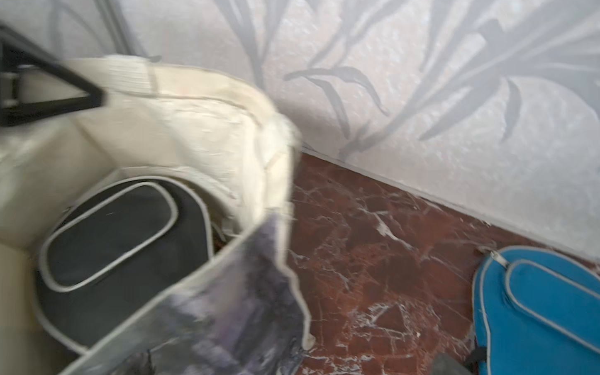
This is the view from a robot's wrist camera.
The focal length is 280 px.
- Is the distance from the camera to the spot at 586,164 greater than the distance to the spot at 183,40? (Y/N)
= N
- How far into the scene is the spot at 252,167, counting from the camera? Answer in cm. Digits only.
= 25.1
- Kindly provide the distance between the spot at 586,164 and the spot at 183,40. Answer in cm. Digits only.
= 75.4
